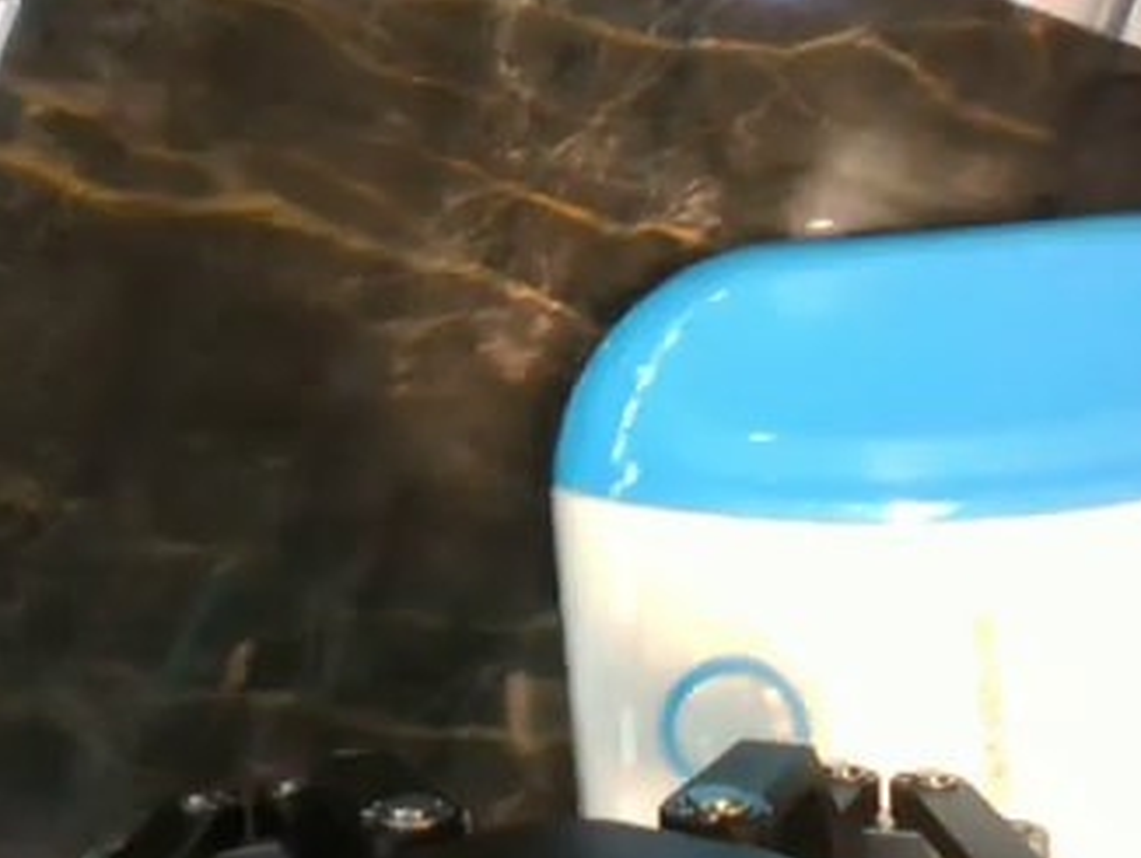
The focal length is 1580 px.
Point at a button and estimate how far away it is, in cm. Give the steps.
Pixel: (733, 705)
Endpoints: (664, 729), (794, 690)
Span in pixels = √((794 - 664)² + (729 - 690)²) = 136 px
Physical span ≈ 2.5 cm
Distance from the camera = focal length × physical span / span in pixels = 1580 × 2.5 / 136 = 29.0 cm
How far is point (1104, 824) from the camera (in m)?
0.287
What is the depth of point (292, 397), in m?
0.311
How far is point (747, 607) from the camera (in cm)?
28.9
